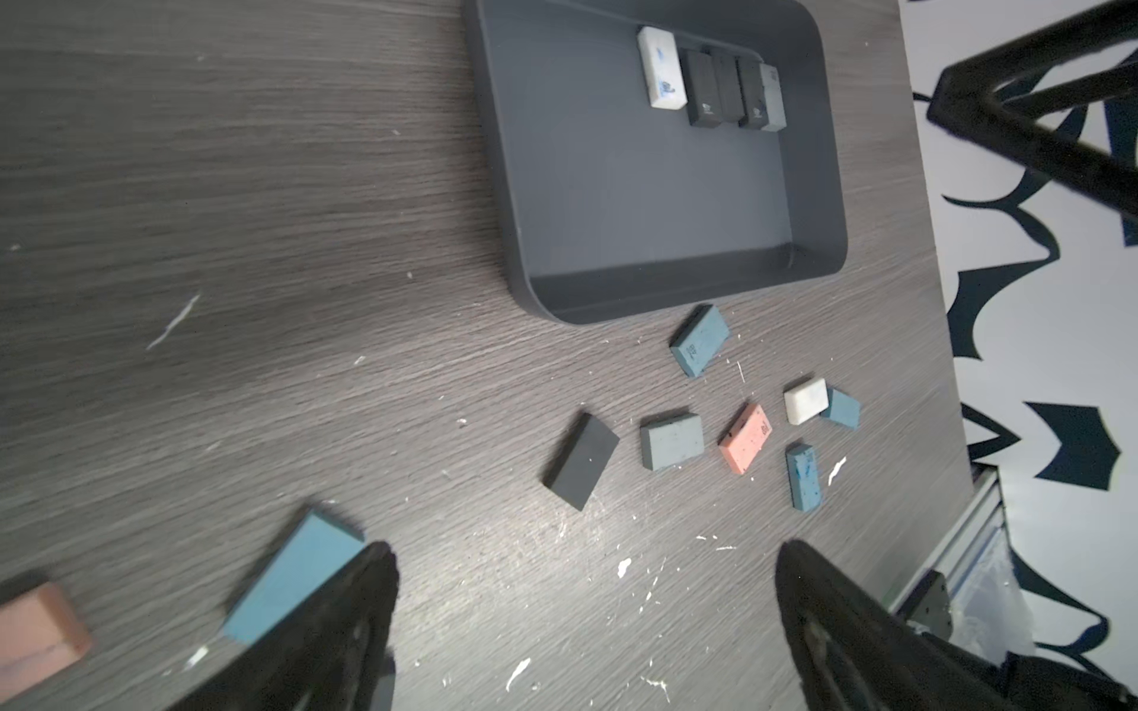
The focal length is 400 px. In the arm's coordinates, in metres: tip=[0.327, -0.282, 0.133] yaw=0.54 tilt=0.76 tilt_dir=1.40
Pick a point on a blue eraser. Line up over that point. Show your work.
Blue eraser: at (297, 580)
Spot straight below the gripper: (453, 470)
Gap right in the picture ≈ -0.062 m
Gap up in the picture ≈ -0.032 m
Picture right, in the arm's axes = (cos(yaw), sin(yaw)) = (cos(0.54), sin(0.54)) = (0.858, 0.514)
Picture up, in the arm's axes = (-sin(yaw), cos(yaw)) = (-0.514, 0.858)
Move = gap right × picture right + gap up × picture up = -0.062 × (0.858, 0.514) + (-0.032) × (-0.514, 0.858) = (-0.037, -0.059) m
Goal = tip + move = (0.327, -0.282) + (-0.037, -0.059) = (0.290, -0.341) m
Length of the move = √((-0.037)² + (-0.059)²) = 0.070 m
Lined up already (within 0.02 m)? 0.070 ≥ 0.02, so no
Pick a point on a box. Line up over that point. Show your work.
Box: at (645, 183)
Spot straight below the gripper: (453, 470)
Gap right in the picture ≈ 0.117 m
Gap up in the picture ≈ 0.161 m
Picture right, in the arm's axes = (cos(yaw), sin(yaw)) = (cos(0.54), sin(0.54)) = (0.858, 0.514)
Picture up, in the arm's axes = (-sin(yaw), cos(yaw)) = (-0.514, 0.858)
Move = gap right × picture right + gap up × picture up = 0.117 × (0.858, 0.514) + 0.161 × (-0.514, 0.858) = (0.018, 0.198) m
Goal = tip + move = (0.327, -0.282) + (0.018, 0.198) = (0.345, -0.084) m
Length of the move = √(0.018² + 0.198²) = 0.199 m
Lined up already (within 0.02 m)? 0.199 ≥ 0.02, so no
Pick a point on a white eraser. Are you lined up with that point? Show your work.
White eraser: at (661, 70)
Spot straight below the gripper: (453, 470)
Gap right in the picture ≈ 0.121 m
Gap up in the picture ≈ 0.227 m
Picture right, in the arm's axes = (cos(yaw), sin(yaw)) = (cos(0.54), sin(0.54)) = (0.858, 0.514)
Picture up, in the arm's axes = (-sin(yaw), cos(yaw)) = (-0.514, 0.858)
Move = gap right × picture right + gap up × picture up = 0.121 × (0.858, 0.514) + 0.227 × (-0.514, 0.858) = (-0.013, 0.257) m
Goal = tip + move = (0.327, -0.282) + (-0.013, 0.257) = (0.314, -0.025) m
Length of the move = √((-0.013)² + 0.257²) = 0.257 m
Lined up (within 0.02 m)? 0.257 ≥ 0.02, so no
